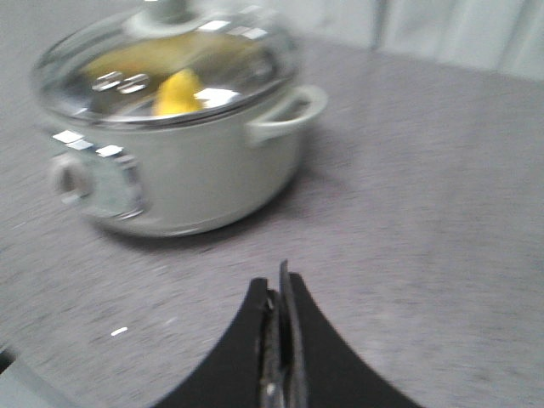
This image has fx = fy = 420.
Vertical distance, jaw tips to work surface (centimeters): 20.2
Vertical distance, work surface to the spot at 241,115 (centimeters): 13.1
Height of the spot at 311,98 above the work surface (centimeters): 12.0
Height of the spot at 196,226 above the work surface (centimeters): 3.2
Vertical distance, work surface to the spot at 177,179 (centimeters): 8.8
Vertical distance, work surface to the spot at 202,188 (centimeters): 7.4
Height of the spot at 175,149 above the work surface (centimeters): 11.7
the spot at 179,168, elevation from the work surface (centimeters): 9.8
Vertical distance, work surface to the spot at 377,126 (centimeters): 0.0
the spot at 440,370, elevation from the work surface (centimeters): 0.0
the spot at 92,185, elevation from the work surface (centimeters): 8.3
